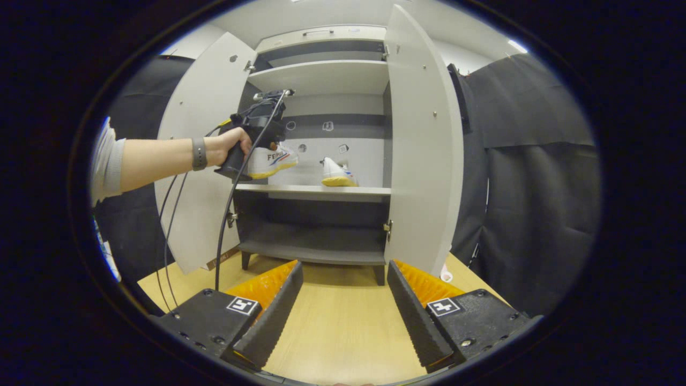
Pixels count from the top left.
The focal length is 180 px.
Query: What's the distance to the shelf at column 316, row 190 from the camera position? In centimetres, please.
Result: 41.1
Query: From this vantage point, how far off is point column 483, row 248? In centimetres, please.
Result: 80.5
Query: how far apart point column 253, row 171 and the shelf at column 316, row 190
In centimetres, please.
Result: 16.6
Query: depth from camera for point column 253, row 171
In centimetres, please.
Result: 28.3
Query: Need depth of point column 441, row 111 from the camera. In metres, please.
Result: 0.146
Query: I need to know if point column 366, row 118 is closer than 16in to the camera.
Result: no
